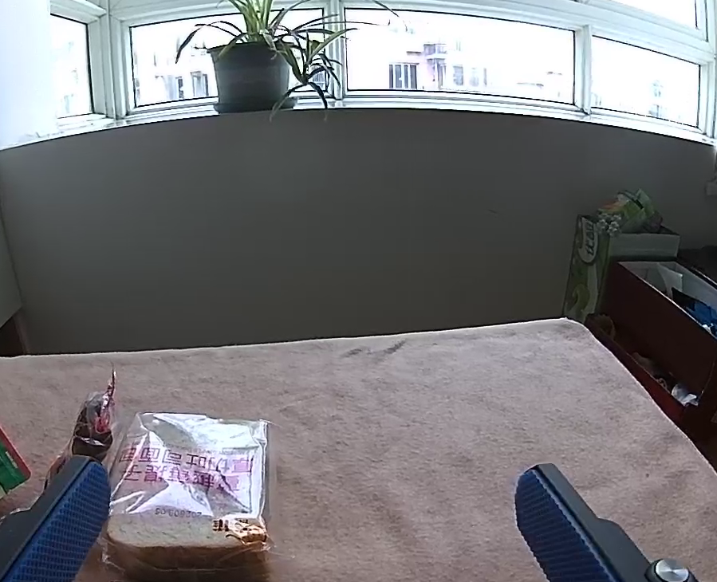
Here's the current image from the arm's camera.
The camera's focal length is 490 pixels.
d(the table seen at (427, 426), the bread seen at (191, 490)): 169 mm
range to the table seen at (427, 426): 327 mm
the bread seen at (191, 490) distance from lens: 218 mm
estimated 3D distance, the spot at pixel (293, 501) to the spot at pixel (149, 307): 692 mm
